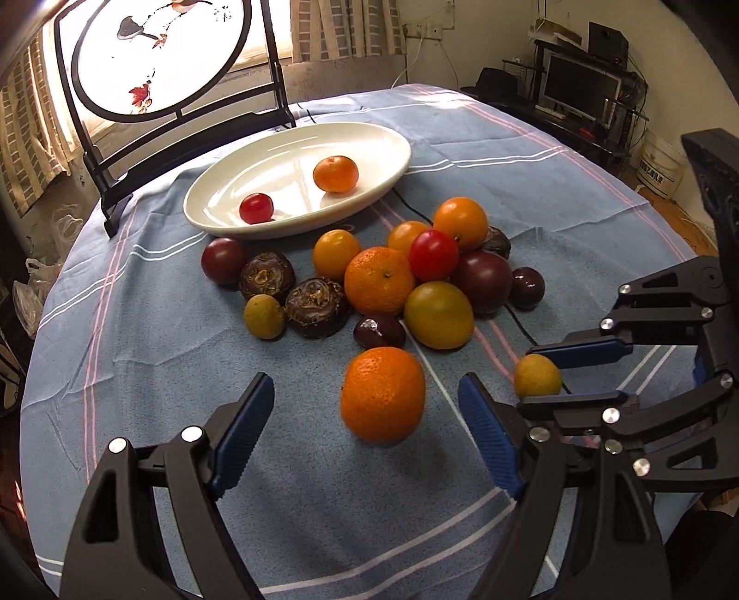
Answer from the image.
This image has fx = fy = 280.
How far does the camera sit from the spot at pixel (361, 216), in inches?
9.8 in
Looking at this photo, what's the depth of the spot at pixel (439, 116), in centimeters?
44.2 cm
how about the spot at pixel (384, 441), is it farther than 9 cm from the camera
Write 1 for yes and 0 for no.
1
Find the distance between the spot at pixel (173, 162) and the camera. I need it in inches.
13.7 in
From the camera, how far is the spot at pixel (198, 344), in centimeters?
17.3 cm
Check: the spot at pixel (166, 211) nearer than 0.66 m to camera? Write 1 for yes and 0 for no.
1
